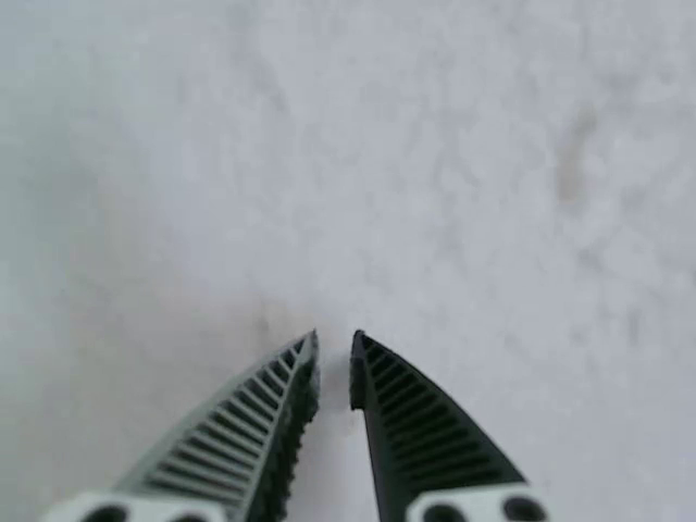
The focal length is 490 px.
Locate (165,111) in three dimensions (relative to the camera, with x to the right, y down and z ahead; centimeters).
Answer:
(-5.6, -4.6, 15.2)

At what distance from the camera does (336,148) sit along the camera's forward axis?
144 millimetres

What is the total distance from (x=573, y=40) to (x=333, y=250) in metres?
0.09

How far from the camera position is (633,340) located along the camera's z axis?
129 mm

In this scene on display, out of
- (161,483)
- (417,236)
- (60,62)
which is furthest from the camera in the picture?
(60,62)

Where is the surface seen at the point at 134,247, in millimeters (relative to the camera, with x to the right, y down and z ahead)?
(-63, -4, 146)

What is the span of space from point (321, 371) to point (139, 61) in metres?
0.11

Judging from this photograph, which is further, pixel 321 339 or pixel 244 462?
pixel 321 339

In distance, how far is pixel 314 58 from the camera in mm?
149

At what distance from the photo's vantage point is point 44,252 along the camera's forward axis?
0.15 metres

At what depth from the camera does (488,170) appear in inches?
5.42

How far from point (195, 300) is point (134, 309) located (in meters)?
0.02

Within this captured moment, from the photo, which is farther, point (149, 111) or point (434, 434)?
point (149, 111)

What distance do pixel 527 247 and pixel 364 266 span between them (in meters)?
0.04

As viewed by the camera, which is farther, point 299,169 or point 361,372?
point 299,169

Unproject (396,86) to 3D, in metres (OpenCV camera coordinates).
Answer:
(0.014, -0.051, 0.144)

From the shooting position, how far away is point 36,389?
14.4 cm

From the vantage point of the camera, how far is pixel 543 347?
131 millimetres

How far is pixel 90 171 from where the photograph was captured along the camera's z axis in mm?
152

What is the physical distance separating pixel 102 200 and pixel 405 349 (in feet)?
0.33

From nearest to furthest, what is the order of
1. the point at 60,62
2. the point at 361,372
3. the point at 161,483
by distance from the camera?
the point at 161,483
the point at 361,372
the point at 60,62

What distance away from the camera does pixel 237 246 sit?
0.469 feet

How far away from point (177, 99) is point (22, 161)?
0.175ft
